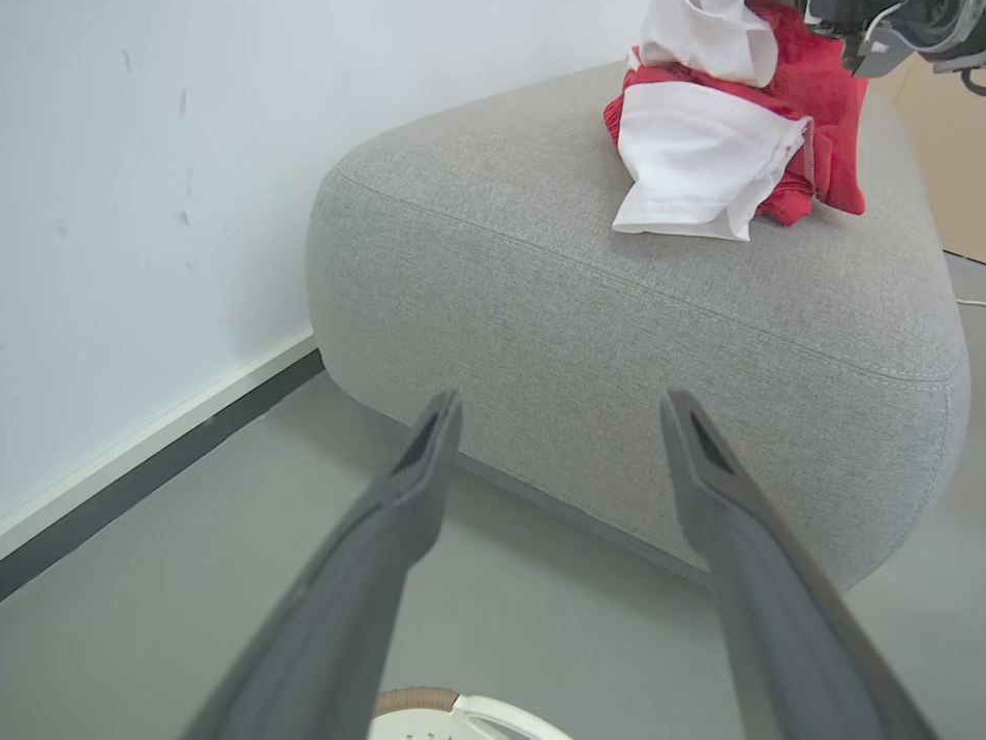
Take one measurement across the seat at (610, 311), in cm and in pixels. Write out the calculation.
Real size ≈ 50.9 cm
Endpoints: (306, 271), (968, 360)
Apparent size = sqrt((968 - 306)^2 + (360 - 271)^2) = 668 px
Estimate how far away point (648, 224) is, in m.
0.328
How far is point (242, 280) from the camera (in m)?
0.505
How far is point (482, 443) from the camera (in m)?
0.436
